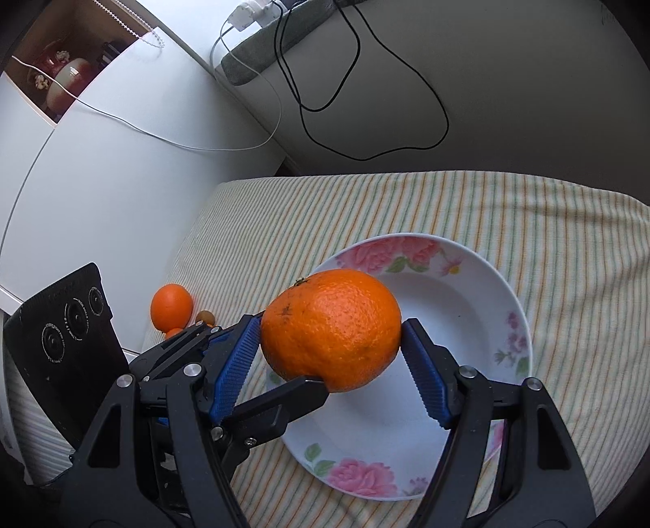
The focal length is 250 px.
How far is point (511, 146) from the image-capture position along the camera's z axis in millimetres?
303

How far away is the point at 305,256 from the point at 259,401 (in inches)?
6.70

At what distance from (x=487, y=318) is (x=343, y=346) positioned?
90mm

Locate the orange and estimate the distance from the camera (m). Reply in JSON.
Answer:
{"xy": [332, 330], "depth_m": 0.096}

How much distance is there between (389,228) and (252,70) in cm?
41.9

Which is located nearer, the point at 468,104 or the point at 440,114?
the point at 468,104

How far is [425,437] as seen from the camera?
114 millimetres

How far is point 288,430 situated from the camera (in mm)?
144

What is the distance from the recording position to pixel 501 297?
0.371 feet

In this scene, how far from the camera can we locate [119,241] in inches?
13.90

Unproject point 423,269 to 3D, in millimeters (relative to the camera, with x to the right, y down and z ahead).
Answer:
(63, 8, 156)

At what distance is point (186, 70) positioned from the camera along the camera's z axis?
36.1 centimetres

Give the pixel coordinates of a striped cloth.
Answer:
[549, 227]

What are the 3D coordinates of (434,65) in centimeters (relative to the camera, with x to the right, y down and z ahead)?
(15.1, -27.1, 25.1)

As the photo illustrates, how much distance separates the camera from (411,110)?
0.346 m

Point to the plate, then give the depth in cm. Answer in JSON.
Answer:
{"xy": [467, 300], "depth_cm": 13.3}

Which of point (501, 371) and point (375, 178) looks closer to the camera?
point (501, 371)

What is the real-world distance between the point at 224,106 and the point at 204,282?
407 mm

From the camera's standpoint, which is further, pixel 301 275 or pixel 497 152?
pixel 497 152

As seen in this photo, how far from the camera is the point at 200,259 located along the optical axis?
374 millimetres
